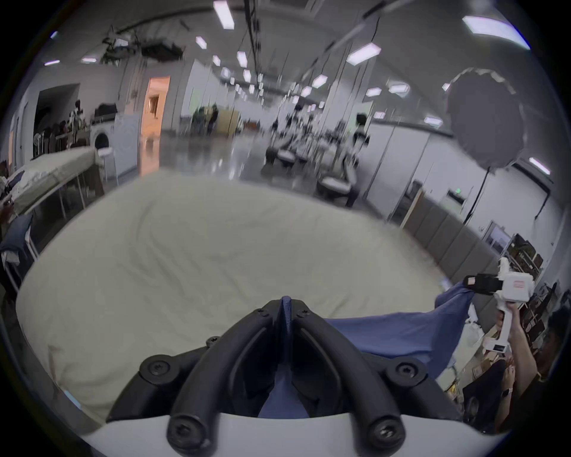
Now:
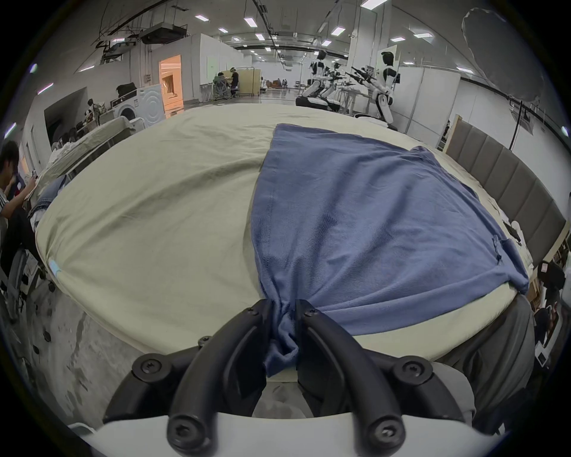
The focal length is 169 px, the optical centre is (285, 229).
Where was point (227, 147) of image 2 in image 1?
[182, 311]
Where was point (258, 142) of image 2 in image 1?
[209, 305]
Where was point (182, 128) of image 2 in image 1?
[139, 234]
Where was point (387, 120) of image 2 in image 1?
[350, 181]
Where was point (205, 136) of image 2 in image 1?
[161, 275]
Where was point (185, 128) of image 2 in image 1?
[142, 235]
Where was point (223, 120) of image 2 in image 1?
[179, 232]
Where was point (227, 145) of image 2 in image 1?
[182, 307]
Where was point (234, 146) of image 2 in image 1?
[188, 311]
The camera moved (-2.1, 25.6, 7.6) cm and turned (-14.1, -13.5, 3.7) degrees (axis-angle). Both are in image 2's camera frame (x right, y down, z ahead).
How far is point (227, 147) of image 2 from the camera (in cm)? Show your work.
Match in image 1: (182, 311)
Lens distortion: too large to triangulate
Depth by eye: about 28.1 cm
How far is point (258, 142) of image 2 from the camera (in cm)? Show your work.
Match in image 1: (209, 305)
Lens distortion: too large to triangulate
Depth by eye: about 30.3 cm
